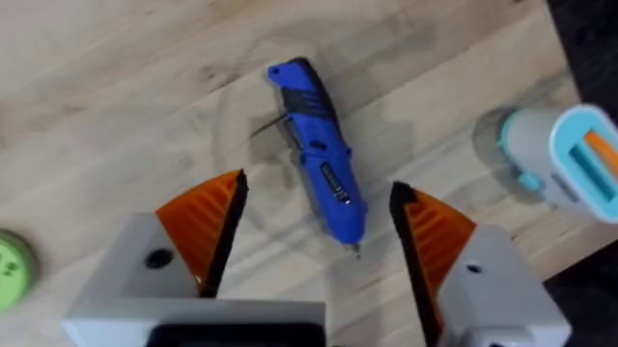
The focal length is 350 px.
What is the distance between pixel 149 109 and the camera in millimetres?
368

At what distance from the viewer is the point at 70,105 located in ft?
1.174

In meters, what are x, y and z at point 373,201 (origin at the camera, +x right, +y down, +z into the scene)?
(0.070, 0.040, 0.414)

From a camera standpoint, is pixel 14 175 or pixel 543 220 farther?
pixel 543 220

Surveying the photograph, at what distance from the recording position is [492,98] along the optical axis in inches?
16.31

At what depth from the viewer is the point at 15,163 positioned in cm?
35.9

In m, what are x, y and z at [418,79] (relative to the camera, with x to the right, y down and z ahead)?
(0.119, -0.101, 0.400)

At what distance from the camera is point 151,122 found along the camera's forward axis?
14.57 inches

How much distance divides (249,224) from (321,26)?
23.1 centimetres

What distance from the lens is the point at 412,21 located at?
0.389 metres

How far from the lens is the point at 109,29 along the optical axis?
35.3cm

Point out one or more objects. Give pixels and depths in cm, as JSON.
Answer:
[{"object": "light-blue toaster toy", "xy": [570, 158], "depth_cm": 33.7}, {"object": "screwdriver", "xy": [319, 165], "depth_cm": 36.0}]

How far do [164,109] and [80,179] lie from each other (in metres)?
0.115

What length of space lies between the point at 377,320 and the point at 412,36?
13.43 inches

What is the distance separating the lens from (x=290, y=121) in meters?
0.386

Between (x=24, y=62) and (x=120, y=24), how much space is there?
99mm

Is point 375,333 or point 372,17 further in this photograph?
point 375,333
